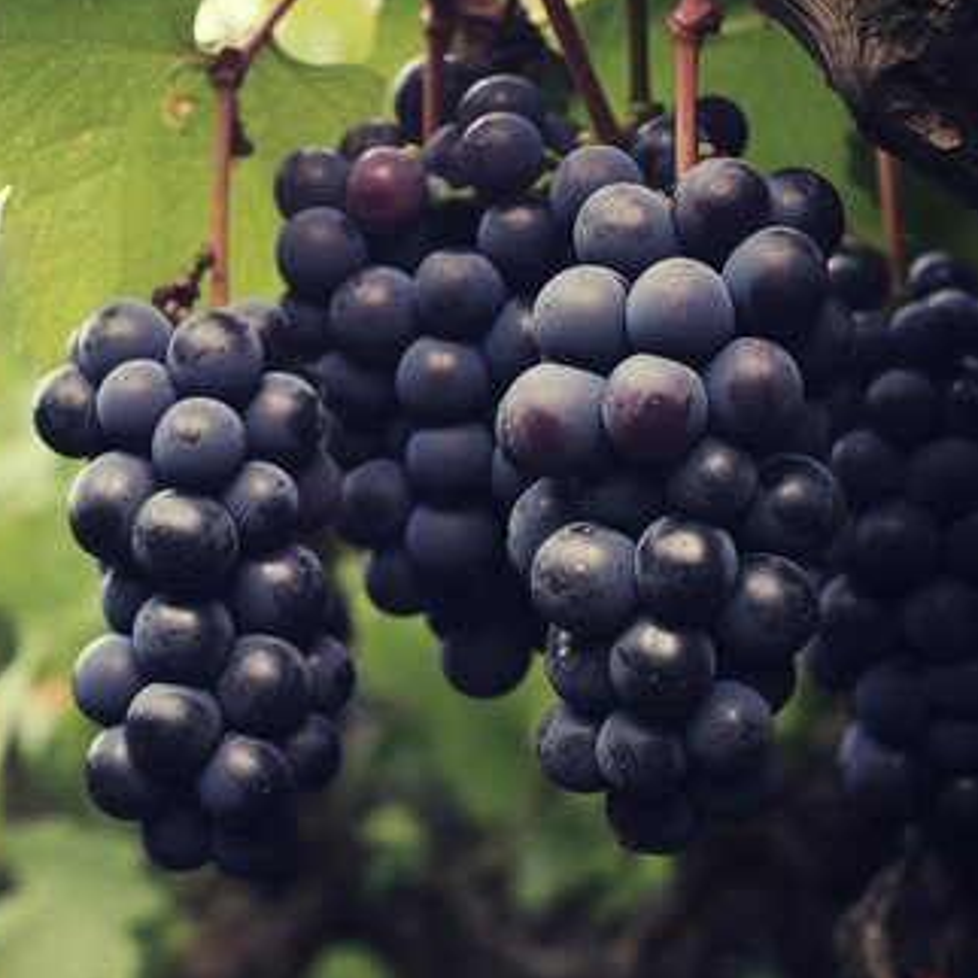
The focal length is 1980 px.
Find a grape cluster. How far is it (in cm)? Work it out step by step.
Pixel: (678, 481)
Endpoints: (660, 851), (697, 165)
Size in pixels = sqrt((697 - 660)^2 + (851 - 165)^2) = 687 px
Actual size ≈ 12.5 cm
Depth = focal length * actual size / size in pixels = 1980 * 12.5 / 687 = 36.0 cm
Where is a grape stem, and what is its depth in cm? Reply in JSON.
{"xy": [636, 31], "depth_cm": 42.1}
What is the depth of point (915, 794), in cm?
45.5
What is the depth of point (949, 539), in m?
0.445
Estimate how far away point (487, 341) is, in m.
0.403
